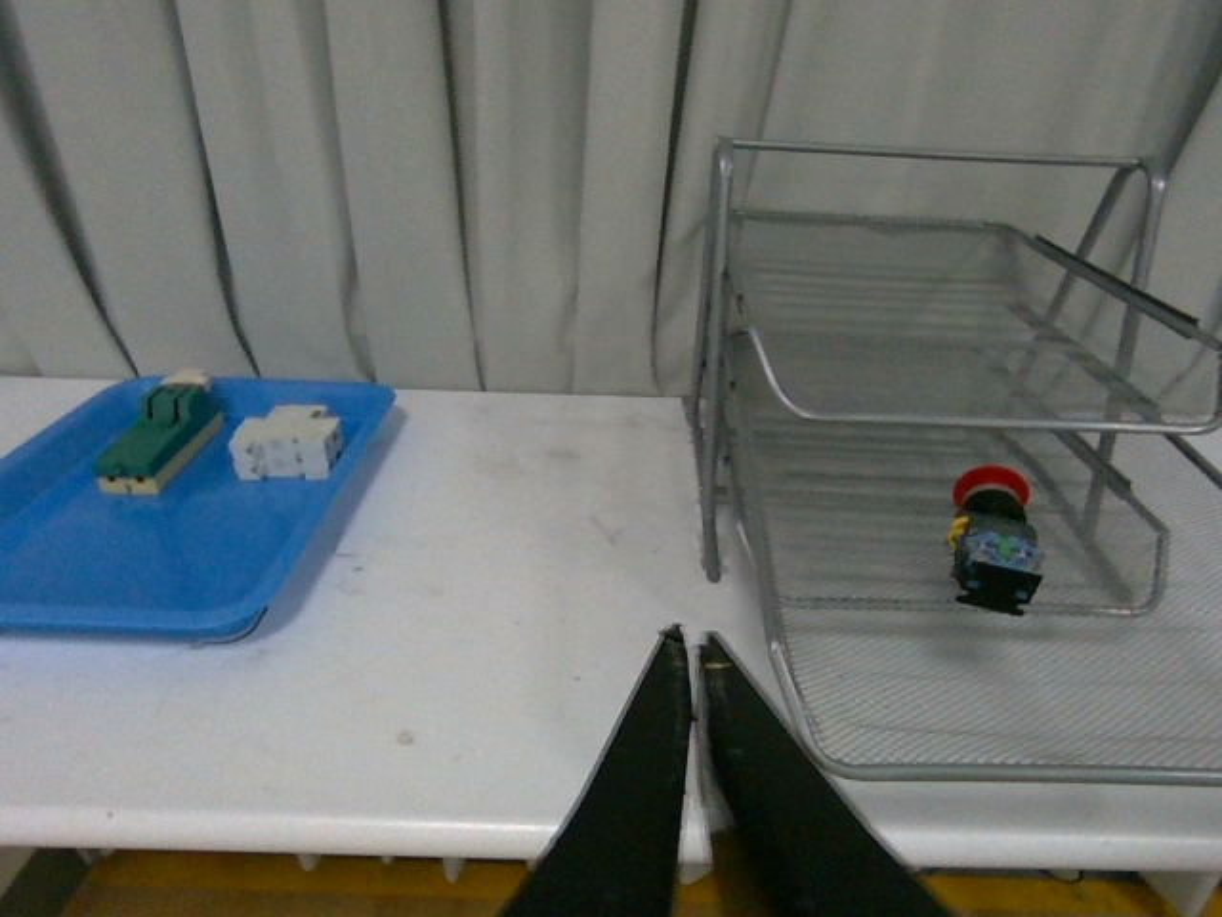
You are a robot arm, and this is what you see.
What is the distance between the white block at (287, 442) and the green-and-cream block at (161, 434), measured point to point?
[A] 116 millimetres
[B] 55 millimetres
A
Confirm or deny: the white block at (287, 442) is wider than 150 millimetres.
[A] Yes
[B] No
B
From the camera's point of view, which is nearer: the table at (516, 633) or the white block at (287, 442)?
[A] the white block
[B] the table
B
